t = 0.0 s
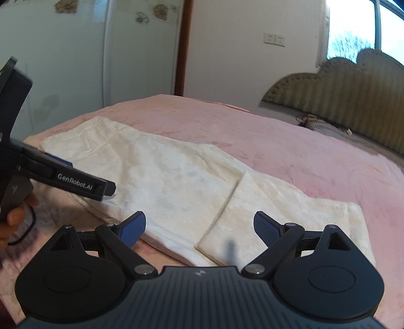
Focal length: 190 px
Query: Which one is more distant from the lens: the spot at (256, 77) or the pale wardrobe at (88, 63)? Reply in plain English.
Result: The spot at (256, 77) is further away.
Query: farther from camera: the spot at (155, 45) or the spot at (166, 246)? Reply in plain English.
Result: The spot at (155, 45) is more distant.
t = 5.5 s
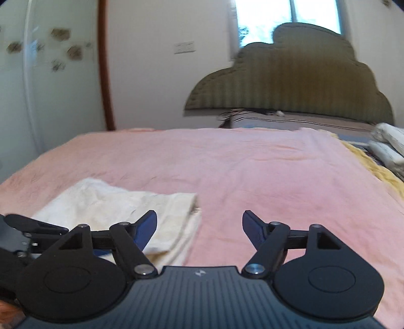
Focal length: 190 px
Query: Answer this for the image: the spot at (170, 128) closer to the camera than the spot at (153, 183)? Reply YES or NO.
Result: NO
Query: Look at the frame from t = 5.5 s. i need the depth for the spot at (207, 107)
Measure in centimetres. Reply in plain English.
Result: 151.0 centimetres or so.
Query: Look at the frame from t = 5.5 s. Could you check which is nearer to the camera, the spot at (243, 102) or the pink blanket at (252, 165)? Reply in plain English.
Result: The nearer one is the pink blanket at (252, 165).
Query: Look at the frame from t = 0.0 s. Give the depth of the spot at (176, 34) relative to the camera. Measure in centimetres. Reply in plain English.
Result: Estimated at 134.8 centimetres.
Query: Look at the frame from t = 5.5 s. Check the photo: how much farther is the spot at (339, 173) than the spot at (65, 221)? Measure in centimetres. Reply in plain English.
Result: It's 16.8 centimetres deeper.
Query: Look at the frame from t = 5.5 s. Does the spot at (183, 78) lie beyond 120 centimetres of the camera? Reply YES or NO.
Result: YES
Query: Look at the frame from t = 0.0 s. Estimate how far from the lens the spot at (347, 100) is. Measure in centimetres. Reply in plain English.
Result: It's about 107.6 centimetres away.
